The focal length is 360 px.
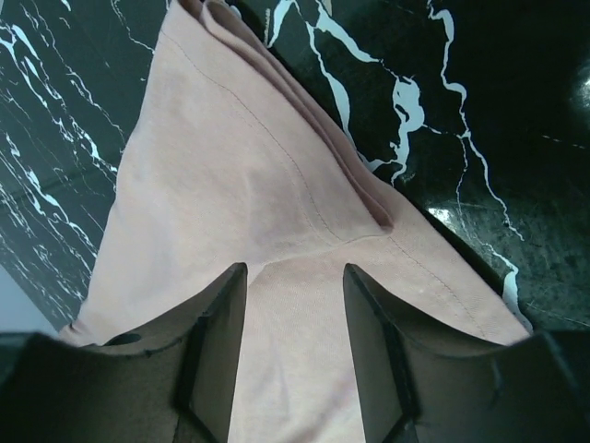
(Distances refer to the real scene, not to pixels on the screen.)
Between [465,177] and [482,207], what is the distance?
14 millimetres

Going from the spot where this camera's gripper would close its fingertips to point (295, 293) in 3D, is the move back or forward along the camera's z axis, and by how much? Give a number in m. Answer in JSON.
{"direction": "forward", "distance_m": 0.084}

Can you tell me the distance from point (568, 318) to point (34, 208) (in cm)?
48.6

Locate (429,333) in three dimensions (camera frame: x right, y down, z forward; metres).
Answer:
(0.029, 0.024, 0.079)

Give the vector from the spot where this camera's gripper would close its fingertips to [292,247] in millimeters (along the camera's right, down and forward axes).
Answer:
(-1, -8, 42)

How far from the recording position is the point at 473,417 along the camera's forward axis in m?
0.049

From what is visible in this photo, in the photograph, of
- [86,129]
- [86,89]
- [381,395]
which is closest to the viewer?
[381,395]

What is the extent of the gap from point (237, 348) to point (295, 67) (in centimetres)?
11.7

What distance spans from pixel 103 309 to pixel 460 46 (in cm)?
44.6

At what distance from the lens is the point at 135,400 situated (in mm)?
55

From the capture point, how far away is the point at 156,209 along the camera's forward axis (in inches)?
9.68

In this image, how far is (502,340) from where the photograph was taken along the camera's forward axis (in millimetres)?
168

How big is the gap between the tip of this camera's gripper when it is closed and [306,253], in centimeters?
4.2

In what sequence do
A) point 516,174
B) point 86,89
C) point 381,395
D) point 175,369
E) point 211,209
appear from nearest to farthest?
point 175,369
point 381,395
point 516,174
point 211,209
point 86,89

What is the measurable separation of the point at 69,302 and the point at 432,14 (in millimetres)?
575

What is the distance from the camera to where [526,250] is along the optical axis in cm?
14.4

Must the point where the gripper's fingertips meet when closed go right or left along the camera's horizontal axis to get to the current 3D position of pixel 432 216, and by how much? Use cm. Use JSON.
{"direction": "right", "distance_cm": 6.1}

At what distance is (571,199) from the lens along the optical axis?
0.127 meters

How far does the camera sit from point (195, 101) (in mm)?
184

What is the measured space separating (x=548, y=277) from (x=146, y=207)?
23.6 centimetres

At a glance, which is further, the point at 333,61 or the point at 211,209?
the point at 211,209

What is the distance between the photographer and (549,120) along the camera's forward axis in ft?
0.389

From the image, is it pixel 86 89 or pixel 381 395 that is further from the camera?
pixel 86 89

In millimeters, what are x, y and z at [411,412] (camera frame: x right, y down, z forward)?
(20, 34, 65)

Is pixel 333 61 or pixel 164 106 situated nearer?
pixel 333 61

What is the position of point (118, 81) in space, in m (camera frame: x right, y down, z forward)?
(-0.111, -0.089, 0.221)

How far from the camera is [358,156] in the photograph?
16.1 centimetres
